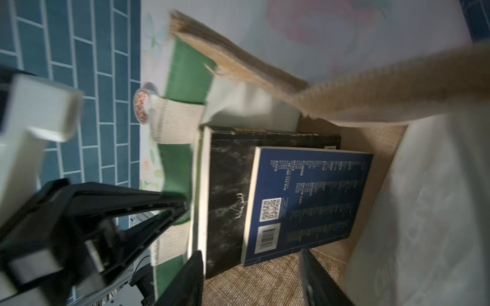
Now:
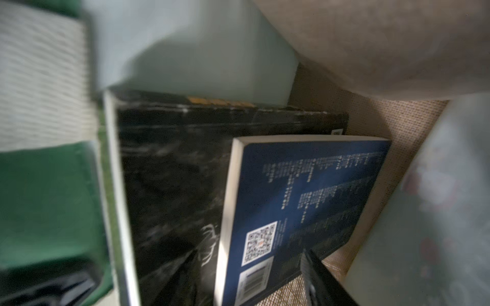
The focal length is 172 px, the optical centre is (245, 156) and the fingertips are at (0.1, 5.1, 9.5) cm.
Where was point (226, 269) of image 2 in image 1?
[250, 220]
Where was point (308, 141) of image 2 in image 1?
[298, 150]
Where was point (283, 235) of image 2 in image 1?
[286, 209]
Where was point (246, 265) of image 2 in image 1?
[262, 222]
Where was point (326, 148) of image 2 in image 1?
[312, 154]
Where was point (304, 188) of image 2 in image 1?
[298, 179]
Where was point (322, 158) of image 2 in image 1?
[310, 161]
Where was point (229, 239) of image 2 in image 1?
[252, 200]
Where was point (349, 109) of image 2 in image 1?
[340, 133]
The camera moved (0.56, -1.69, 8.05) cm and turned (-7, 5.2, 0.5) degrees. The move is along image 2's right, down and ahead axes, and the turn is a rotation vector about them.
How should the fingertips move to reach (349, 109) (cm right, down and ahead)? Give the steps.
Same point in image 1: (340, 133)
Lens distortion: small
With the camera's turn undone = (340, 133) rotated by (7, -5.2, -0.5) degrees = (322, 112)
Shift in x = 322 - 349 = -27 px
Pixels from centre = 322 - 245 = 77 px
Depth = (focal length * move right - pixels from centre * move ahead) / shift = (172 * 0.56 - 77 * 8.05) / (-27) = (96.32 - 619.85) / (-27) = -523.53 / (-27) = 19.4 cm
Right of the camera ~ 11.7 cm
Down from the camera ~ -5.0 cm
From the fingertips = (right, down, depth) - fingertips = (11.7, -5.0, 19.4) - (0.1, 5.1, 9.5) = (11.6, -10.1, 9.9) cm
Between the fingers? no
